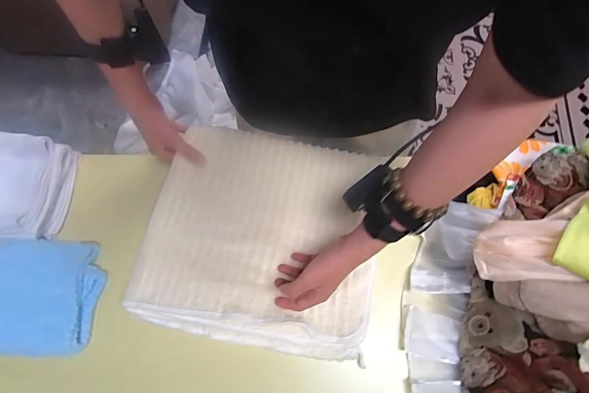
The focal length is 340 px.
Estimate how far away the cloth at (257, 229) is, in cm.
54.3
